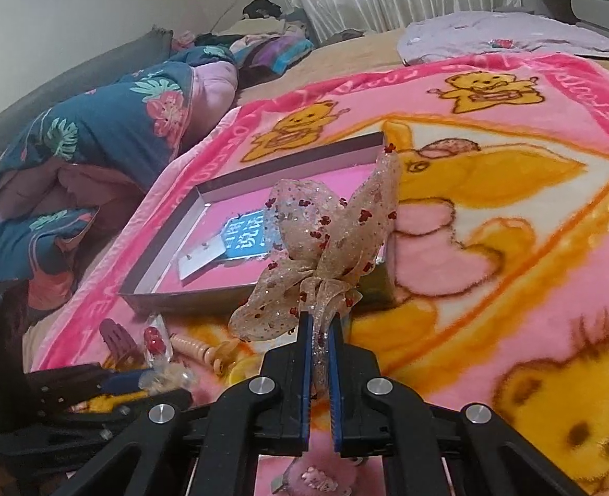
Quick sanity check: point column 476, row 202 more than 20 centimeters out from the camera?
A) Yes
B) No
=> A
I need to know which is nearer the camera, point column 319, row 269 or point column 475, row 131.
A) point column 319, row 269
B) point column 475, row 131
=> A
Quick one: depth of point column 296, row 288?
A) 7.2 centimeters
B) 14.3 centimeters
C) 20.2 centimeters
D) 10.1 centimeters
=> B
